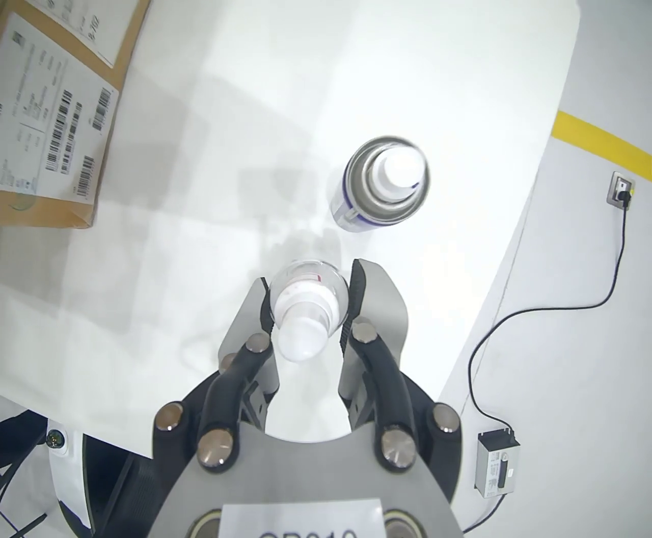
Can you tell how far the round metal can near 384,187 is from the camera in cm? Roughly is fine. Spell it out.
eleven centimetres

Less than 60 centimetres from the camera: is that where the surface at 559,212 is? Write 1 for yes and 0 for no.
0

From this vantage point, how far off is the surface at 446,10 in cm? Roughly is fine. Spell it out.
nineteen centimetres

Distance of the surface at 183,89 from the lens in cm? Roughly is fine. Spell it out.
twenty centimetres

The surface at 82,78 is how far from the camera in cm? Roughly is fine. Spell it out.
fifteen centimetres

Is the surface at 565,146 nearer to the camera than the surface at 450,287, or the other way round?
the surface at 450,287

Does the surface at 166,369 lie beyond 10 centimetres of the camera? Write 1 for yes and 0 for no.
1

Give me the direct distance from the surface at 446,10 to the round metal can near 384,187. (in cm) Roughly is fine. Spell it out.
twenty-two centimetres

